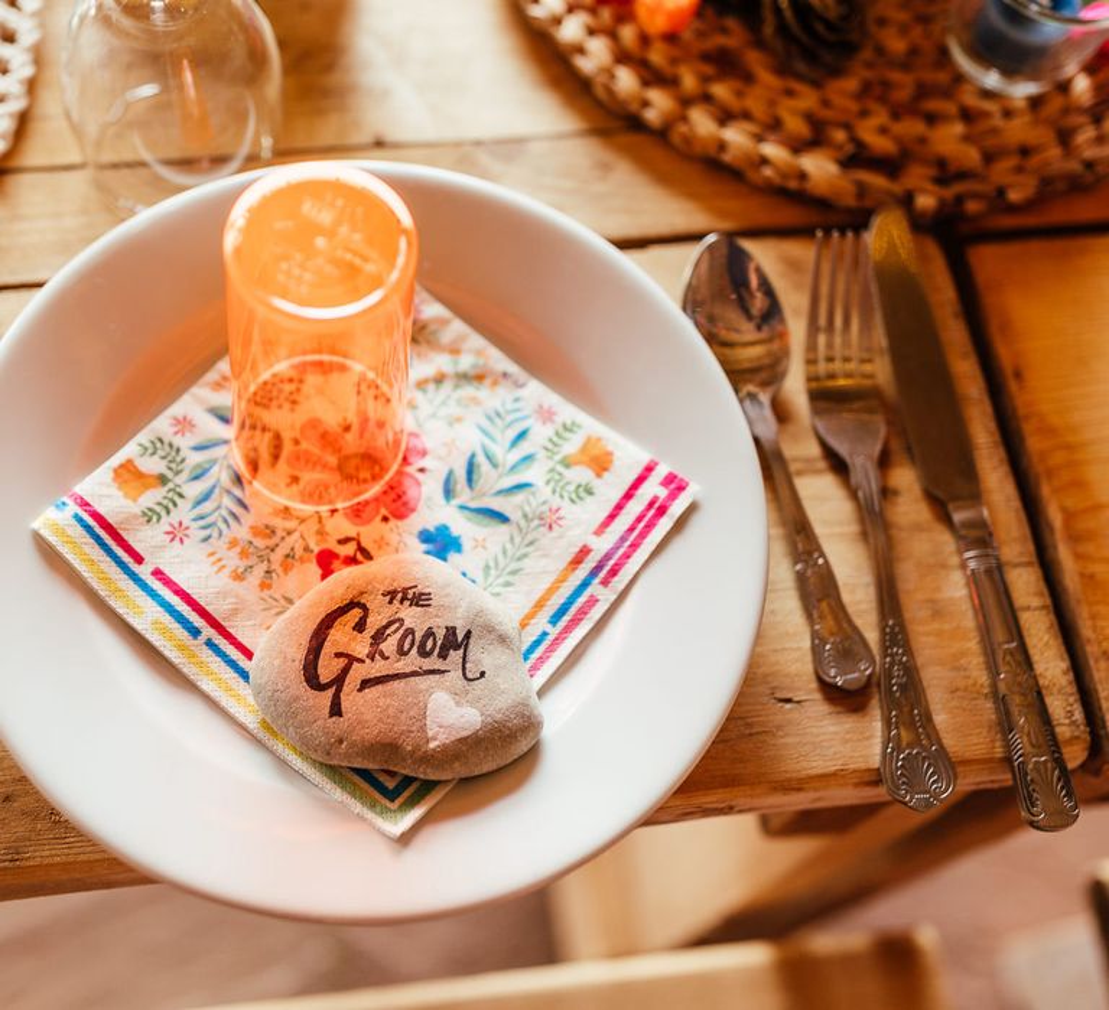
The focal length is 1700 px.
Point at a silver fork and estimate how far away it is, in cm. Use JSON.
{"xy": [861, 453], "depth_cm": 60.9}
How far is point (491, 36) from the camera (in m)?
0.693
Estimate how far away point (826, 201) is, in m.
0.669
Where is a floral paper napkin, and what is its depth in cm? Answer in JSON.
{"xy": [439, 501], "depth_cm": 56.4}
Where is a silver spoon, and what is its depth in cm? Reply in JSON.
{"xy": [755, 380], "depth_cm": 61.4}
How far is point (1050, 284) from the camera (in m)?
0.664
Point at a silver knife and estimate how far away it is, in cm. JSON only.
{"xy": [965, 520], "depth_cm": 60.4}
